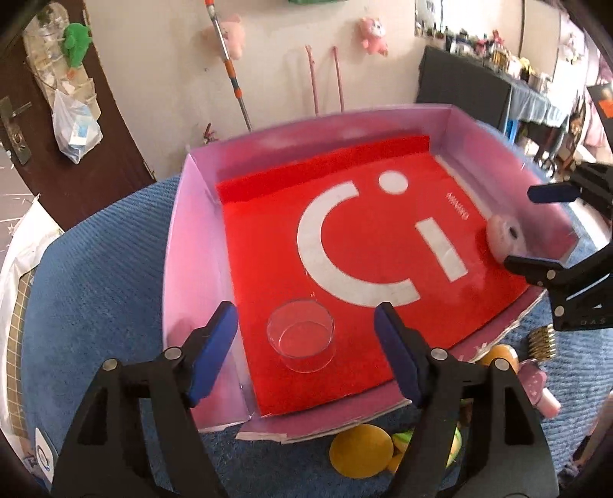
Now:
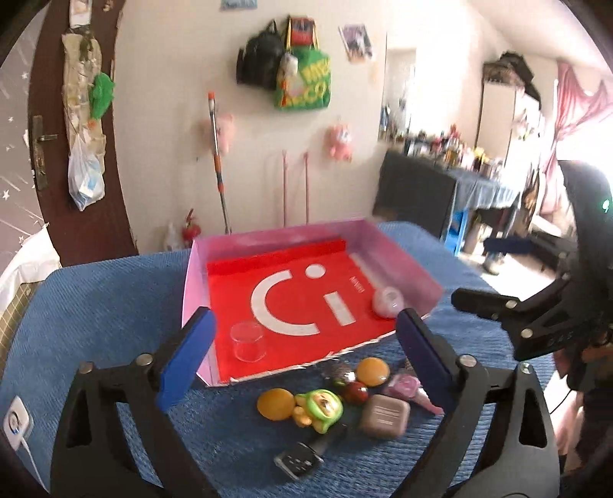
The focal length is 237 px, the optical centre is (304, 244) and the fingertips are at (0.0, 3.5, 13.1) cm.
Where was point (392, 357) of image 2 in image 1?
[518, 335]
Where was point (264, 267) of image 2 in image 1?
[311, 179]
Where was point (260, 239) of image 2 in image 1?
[296, 136]
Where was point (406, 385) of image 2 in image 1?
[533, 387]
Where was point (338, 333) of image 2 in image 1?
[449, 296]
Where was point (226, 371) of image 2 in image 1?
[266, 396]
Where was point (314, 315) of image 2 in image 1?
[407, 262]
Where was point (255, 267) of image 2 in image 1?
[297, 181]
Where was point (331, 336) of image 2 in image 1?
[439, 305]
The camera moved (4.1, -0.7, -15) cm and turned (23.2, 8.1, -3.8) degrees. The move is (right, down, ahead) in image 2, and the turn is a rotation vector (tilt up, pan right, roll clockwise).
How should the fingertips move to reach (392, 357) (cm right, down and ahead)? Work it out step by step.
In image 1: (518, 335)
Lens distortion: too large to triangulate
Estimated depth: about 25.7 cm
Right of the camera: about 11.0 cm
Down from the camera: about 14.0 cm
From the fingertips = (right, down, depth) - fingertips = (11.0, 14.0, 25.7) - (0.0, 3.5, 13.1) = (11.0, 10.5, 12.6) cm
If I closed now, would that point be between the fingertips? no
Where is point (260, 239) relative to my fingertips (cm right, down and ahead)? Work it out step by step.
In image 1: (296, 136)
Lens distortion: too large to triangulate
Estimated depth: about 37.9 cm
Right of the camera = (x - centre x) * depth / focal length = (260 - 304) * 37.9 / 237 = -7.0 cm
Down from the camera = (y - centre y) * depth / focal length = (239 - 244) * 37.9 / 237 = -0.8 cm
From the fingertips = (right, down, depth) - fingertips = (-7.0, -0.8, 37.9) - (0.0, 3.5, 13.1) = (-7.0, -4.3, 24.8) cm
If I closed now, would that point be between the fingertips? no
